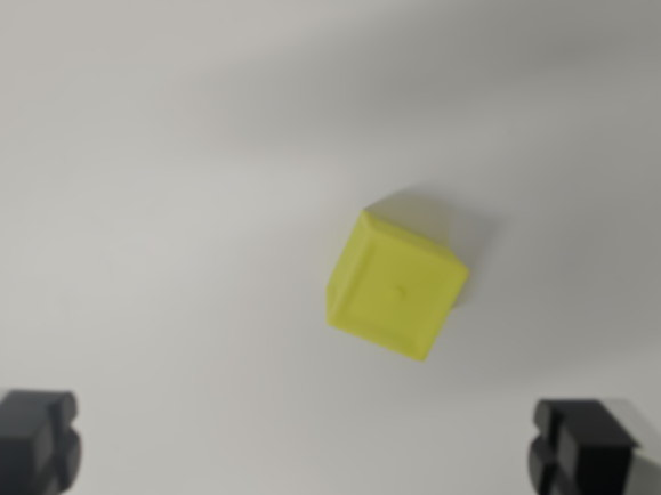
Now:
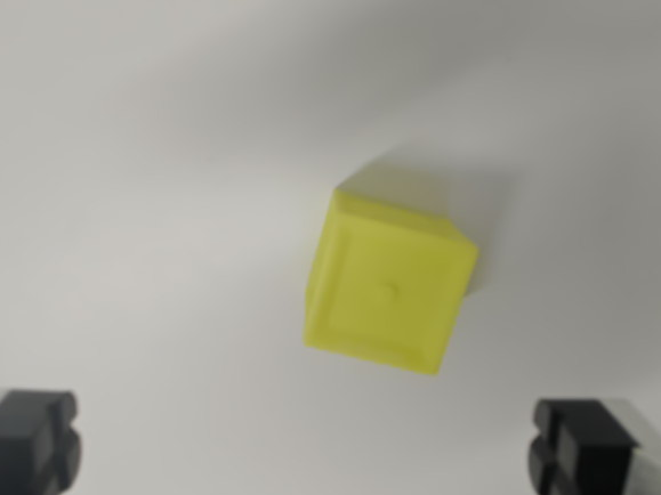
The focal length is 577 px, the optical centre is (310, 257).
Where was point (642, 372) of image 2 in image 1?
[582, 387]
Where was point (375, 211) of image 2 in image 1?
[393, 231]
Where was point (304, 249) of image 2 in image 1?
[331, 253]
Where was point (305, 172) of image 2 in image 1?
[341, 193]
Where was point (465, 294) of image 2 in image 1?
[452, 306]
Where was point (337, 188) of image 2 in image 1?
[365, 209]
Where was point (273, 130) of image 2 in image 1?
[321, 157]
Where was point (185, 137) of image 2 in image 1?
[252, 153]
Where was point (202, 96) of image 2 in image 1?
[271, 123]
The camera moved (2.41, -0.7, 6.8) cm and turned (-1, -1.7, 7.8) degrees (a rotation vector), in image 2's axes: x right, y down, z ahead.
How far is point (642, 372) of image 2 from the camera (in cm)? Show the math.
In image 1: (582, 387)
Lens distortion: small
Corrected for the turn = (582, 387) rotated by (1, 1.7, -7.8) degrees = (617, 339)
Shift in y = 339 - 372 = -33 px
Pixels from centre = 339 - 257 = 82 px
Depth = (focal length * move down - pixels from centre * move ahead) / shift = (577 * (-0.7) - 82 * 6.8) / (-33) = (-403.9 - 557.6) / (-33) = -961.5 / (-33) = 29.1 cm
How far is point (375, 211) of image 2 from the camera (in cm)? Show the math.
In image 1: (393, 231)
Lens distortion: small
Corrected for the turn = (393, 231) rotated by (1, 1.7, -7.8) degrees = (406, 209)
Shift in x = 406 - 375 = 31 px
Pixels from centre = 406 - 310 = 96 px
Depth = (focal length * move right - pixels from centre * move ahead) / shift = (577 * 2.41 - 96 * 6.8) / 31 = (1390.57 - 652.8) / 31 = 737.77 / 31 = 23.8 cm
